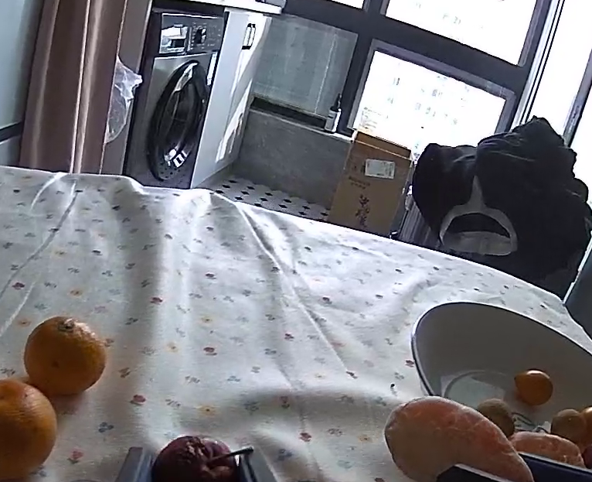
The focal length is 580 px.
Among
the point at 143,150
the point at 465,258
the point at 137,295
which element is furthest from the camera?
the point at 143,150

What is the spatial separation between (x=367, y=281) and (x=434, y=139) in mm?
2520

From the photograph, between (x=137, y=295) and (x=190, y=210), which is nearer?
(x=137, y=295)

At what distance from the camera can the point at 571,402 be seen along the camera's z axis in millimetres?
379

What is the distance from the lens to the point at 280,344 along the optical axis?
35.2 centimetres

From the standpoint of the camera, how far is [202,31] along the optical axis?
6.084 ft

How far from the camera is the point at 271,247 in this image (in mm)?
478

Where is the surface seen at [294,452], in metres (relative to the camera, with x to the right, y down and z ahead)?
(0.001, 0.102, 0.268)

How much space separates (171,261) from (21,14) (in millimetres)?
870

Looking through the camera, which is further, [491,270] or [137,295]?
[491,270]

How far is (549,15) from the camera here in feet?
7.93

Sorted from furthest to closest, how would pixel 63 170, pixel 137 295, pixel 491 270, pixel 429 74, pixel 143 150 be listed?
pixel 429 74
pixel 143 150
pixel 63 170
pixel 491 270
pixel 137 295

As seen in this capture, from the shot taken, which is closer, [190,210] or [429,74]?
[190,210]

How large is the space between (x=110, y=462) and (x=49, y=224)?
237 millimetres

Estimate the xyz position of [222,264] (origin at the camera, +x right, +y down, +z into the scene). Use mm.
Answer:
(-55, 17, 430)

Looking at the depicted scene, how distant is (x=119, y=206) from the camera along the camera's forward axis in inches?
18.39

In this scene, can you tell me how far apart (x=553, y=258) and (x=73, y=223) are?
1.10 meters

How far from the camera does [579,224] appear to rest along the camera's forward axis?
1193 mm

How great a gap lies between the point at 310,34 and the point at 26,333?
2.76 meters

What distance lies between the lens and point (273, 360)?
0.33 m

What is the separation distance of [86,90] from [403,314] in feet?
3.29

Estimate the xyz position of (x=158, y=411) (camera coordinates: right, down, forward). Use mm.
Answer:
(-65, 81, 262)

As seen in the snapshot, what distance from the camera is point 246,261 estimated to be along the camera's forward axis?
44.5 centimetres
